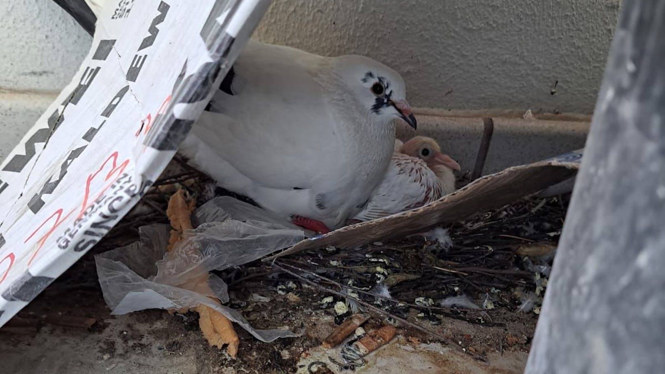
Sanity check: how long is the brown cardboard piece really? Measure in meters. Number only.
0.289

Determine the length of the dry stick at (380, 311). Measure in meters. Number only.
0.198

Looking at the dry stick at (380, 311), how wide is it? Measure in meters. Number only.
0.004

